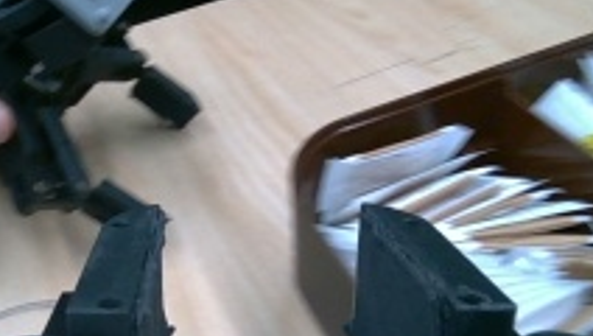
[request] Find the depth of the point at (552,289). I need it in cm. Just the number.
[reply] 21.9
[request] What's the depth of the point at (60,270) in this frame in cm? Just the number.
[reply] 29.3
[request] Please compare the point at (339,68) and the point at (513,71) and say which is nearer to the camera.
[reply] point at (513,71)
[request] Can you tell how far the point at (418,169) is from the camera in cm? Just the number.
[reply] 28.0
